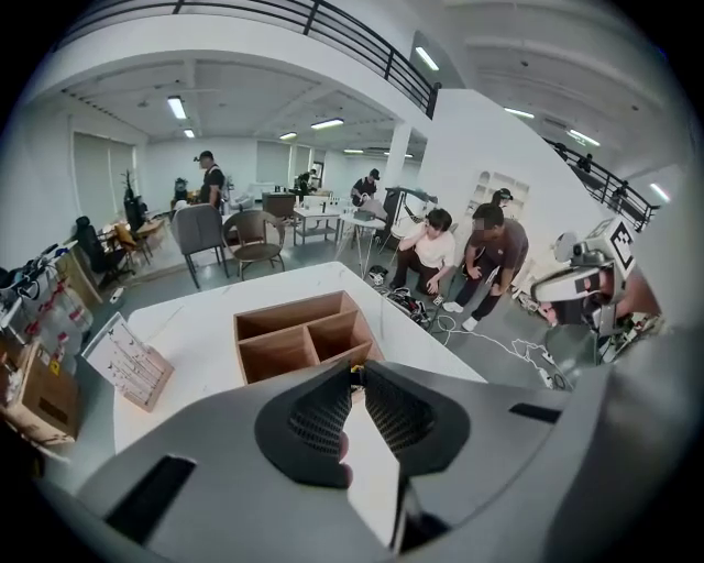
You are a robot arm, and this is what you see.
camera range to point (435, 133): 2.71 metres
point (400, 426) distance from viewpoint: 0.06 metres
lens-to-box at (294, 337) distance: 0.23 metres
